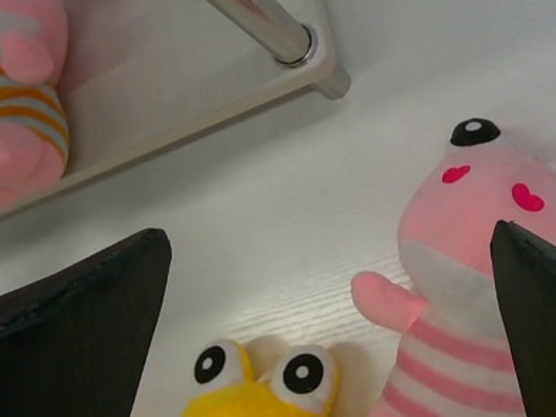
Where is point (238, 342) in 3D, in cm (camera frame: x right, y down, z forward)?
(-2.6, 9.1, 39.9)

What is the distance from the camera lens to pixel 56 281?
11.0 centimetres

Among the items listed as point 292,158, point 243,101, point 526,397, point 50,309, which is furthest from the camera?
point 292,158

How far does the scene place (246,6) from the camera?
0.282 meters

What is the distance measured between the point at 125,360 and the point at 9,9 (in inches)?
12.20

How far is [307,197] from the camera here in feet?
1.288

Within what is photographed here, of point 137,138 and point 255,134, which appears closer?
point 137,138

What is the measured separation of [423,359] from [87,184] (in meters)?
0.329

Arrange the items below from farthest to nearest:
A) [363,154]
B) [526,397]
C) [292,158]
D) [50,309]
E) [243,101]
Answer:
1. [292,158]
2. [363,154]
3. [243,101]
4. [526,397]
5. [50,309]

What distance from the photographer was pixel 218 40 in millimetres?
370

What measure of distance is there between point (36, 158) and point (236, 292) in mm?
155

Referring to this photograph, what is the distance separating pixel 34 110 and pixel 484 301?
294 mm

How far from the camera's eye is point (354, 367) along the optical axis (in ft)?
1.170

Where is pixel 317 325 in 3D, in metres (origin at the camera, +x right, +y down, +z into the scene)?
(0.027, 0.076, 0.373)

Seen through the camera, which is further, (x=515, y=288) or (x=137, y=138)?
(x=137, y=138)

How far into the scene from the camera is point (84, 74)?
0.424m

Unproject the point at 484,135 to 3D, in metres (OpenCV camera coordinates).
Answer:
(0.114, -0.040, 0.298)

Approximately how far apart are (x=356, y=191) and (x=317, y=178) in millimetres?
31

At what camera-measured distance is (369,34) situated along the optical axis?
391 mm

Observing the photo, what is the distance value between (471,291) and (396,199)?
0.116m

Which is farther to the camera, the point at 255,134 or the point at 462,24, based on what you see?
the point at 255,134

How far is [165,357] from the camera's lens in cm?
42.6

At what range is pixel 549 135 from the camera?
0.321 meters
